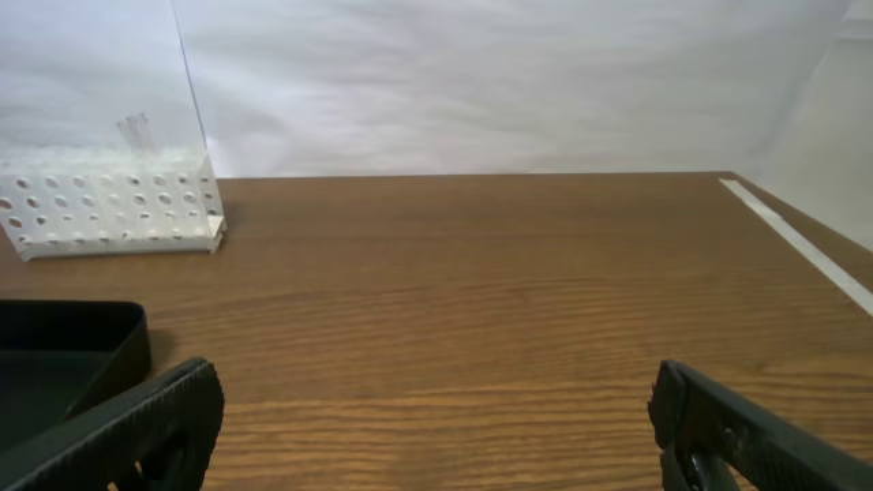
### L/R offset to the black tray at (74, 343) from the tips (millimetres)? Return JSON. Count right as positive.
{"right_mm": -267}

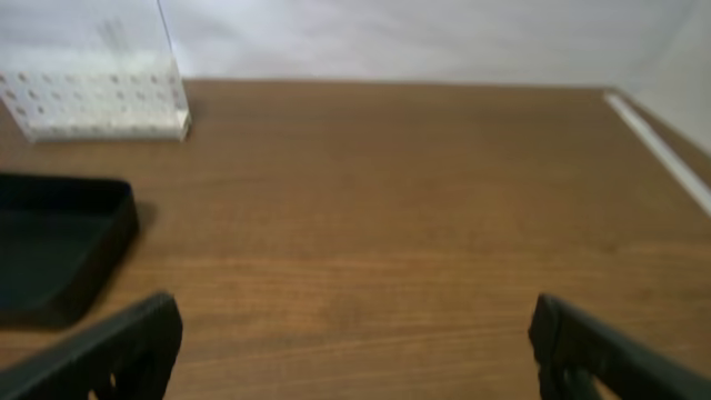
### L/R offset to the black tray at (68, 216) from the tips (millimetres)? Return JSON. Positive means right.
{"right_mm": -277}

